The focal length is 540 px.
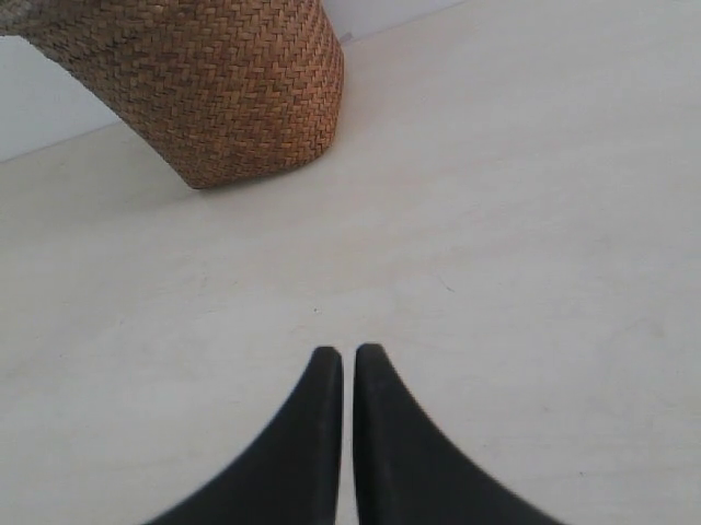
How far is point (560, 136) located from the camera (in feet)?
1.293

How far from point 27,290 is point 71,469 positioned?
0.260 metres

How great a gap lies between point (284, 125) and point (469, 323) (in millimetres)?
236

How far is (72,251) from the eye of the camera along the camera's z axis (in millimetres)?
598

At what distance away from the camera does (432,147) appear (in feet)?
1.468

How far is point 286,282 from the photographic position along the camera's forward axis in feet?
1.392

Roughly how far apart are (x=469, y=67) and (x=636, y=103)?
156 mm

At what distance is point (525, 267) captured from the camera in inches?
13.38

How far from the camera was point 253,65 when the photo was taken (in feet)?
1.360

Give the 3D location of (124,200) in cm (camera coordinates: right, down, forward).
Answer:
(-25.5, -4.5, 61.7)

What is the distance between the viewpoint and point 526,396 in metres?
0.292

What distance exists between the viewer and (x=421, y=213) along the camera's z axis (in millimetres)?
406

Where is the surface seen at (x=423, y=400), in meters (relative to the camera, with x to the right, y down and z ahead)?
(0.043, 0.094, 0.315)

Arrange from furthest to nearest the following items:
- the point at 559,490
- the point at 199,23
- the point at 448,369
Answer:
the point at 199,23 → the point at 448,369 → the point at 559,490

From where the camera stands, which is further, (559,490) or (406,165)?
(406,165)

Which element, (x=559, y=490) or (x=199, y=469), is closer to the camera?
(x=559, y=490)

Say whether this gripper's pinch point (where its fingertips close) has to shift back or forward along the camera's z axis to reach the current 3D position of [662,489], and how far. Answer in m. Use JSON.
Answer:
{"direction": "forward", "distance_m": 0.120}

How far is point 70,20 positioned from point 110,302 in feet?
0.842

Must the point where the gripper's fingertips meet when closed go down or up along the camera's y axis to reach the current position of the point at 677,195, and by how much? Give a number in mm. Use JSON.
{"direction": "up", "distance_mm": 59}

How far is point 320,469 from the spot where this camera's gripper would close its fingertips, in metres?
0.050

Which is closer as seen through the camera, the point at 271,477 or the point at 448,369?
the point at 271,477

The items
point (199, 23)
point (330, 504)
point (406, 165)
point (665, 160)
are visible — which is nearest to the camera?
point (330, 504)

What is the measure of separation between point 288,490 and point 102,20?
0.375 m

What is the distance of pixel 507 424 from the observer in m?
0.287

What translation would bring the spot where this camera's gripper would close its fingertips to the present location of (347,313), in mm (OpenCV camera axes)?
(0, 19, 259)

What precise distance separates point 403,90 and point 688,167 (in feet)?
0.846

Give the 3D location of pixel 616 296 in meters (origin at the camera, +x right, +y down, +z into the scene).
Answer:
(0.149, 0.031, 0.303)
